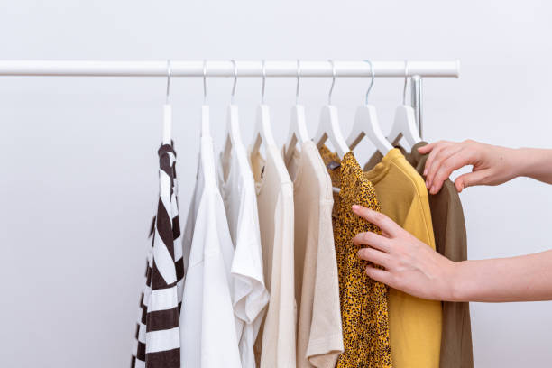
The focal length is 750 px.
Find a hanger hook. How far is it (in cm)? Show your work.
Position in the image: (333, 82)
Edge pixels: (329, 104), (333, 60)
Size in the image = √((333 - 329)² + (104 - 60)²) = 44 px
True size ≈ 7.2 cm
Depth = focal length × true size / size in the image = 750 × 7.2 / 44 = 122.7 cm
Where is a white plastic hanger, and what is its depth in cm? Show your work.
Position in the image: (296, 123)
Edge pixels: (288, 161), (299, 60)
Size in the image = √((299 - 288)² + (161 - 60)²) = 102 px
True size ≈ 16.6 cm
Depth = focal length × true size / size in the image = 750 × 16.6 / 102 = 122.1 cm
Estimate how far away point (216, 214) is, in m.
1.111
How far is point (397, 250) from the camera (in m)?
1.080
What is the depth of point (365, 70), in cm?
128.9
